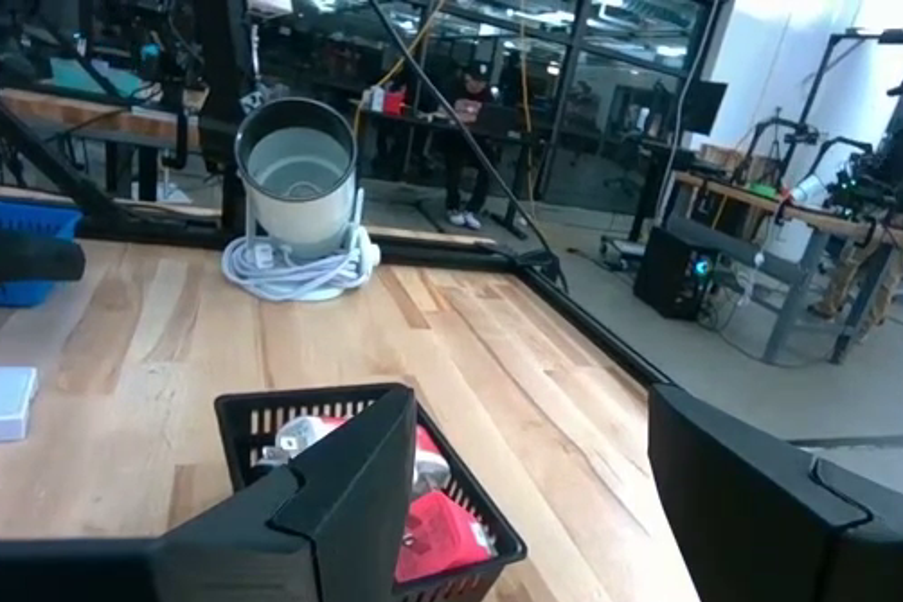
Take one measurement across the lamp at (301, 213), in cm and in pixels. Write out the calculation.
True size: about 19.9 cm
Opposite edges: (301, 99), (301, 299)
Size in pixels = 299 - 99 = 200 px
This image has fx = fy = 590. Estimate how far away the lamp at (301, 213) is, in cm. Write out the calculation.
Distance from the camera = focal length * true size / size in pixels = 590 * 19.9 / 200 = 58.7 cm
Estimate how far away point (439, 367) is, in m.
0.53
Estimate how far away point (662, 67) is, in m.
4.11
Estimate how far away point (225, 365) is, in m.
0.46
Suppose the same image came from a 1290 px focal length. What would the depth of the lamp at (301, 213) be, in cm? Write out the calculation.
Distance from the camera = focal length * true size / size in pixels = 1290 * 19.9 / 200 = 128.4 cm
